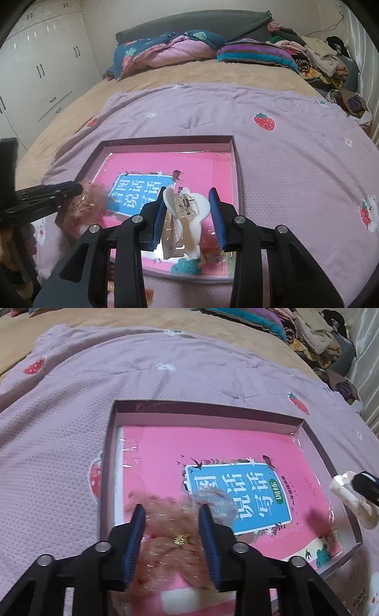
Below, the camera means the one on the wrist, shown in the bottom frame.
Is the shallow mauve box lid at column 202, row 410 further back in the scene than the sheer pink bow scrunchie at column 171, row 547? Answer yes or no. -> yes
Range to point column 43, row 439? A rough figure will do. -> about 18 centimeters
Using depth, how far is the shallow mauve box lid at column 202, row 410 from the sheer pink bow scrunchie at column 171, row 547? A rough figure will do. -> about 17 centimeters
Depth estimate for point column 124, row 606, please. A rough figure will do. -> about 12 centimeters
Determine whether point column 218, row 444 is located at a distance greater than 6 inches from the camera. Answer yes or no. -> yes
